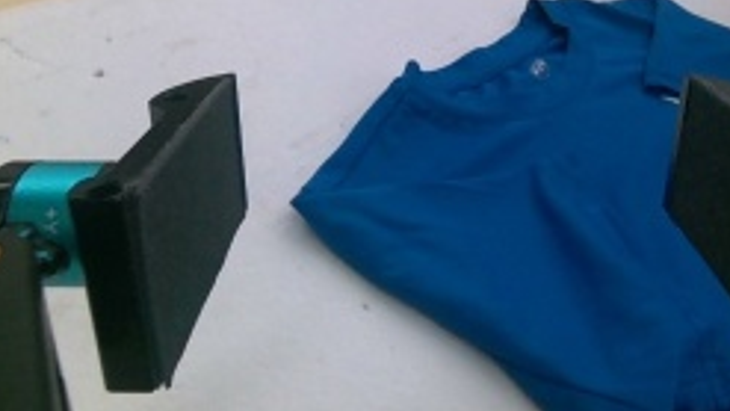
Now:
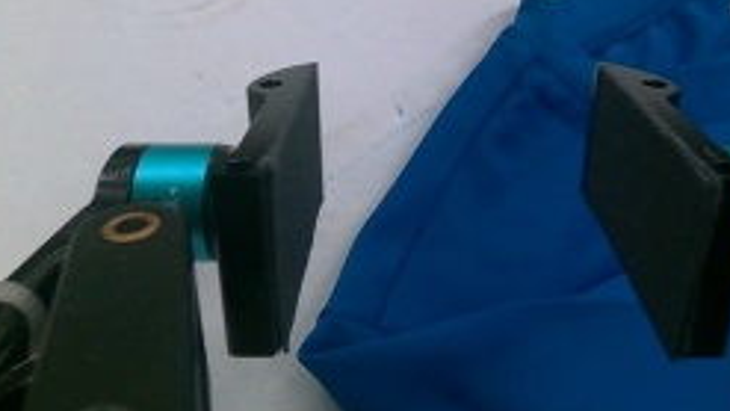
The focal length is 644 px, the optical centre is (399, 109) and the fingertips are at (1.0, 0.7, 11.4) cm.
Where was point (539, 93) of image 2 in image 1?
[413, 106]
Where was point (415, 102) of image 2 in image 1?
[349, 120]
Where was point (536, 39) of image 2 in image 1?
[410, 82]
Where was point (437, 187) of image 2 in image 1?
[359, 149]
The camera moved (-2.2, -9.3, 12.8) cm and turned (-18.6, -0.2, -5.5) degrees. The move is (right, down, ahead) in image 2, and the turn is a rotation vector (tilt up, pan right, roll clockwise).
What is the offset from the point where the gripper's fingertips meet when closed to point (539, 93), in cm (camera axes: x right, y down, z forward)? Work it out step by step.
Same point in image 1: (413, 106)
Lens distortion: small
Corrected for the turn = (413, 106) rotated by (18.6, 0.2, 5.5) degrees = (427, -109)
Shift in y = -109 - 93 = -202 px
Pixels from centre = -109 - 109 = -218 px
Depth = (focal length · move down - pixels from centre · move ahead) / shift = (644 · (-9.3) - (-218) · 12.8) / (-202) = (-5989.2 - (-2790.4)) / (-202) = -3198.8 / (-202) = 15.8 cm
Right of the camera = (x - centre x) · depth / focal length = (539 - 399) · 15.8 / 644 = 3.4 cm
Down from the camera = (y - centre y) · depth / focal length = (93 - 109) · 15.8 / 644 = -0.4 cm
Offset = (right, down, depth) - fingertips = (3.4, -0.4, 15.8) - (1.0, 0.7, 11.4) = (2.4, -1.1, 4.4) cm
Between the fingers? no
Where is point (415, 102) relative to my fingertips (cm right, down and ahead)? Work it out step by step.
Same point in image 1: (349, 120)
Lens distortion: small
Corrected for the turn = (349, 120) rotated by (18.6, 0.2, 5.5) degrees = (358, -100)
Shift in y = -100 - 102 = -202 px
Pixels from centre = -100 - 109 = -209 px
Depth = (focal length · move down - pixels from centre · move ahead) / shift = (644 · (-9.3) - (-209) · 12.8) / (-202) = (-5989.2 - (-2675.2)) / (-202) = -3314 / (-202) = 16.4 cm
Right of the camera = (x - centre x) · depth / focal length = (415 - 399) · 16.4 / 644 = 0.4 cm
Down from the camera = (y - centre y) · depth / focal length = (102 - 109) · 16.4 / 644 = -0.2 cm
Offset = (right, down, depth) - fingertips = (0.4, -0.2, 16.4) - (1.0, 0.7, 11.4) = (-0.6, -0.9, 5.0) cm
Between the fingers? no
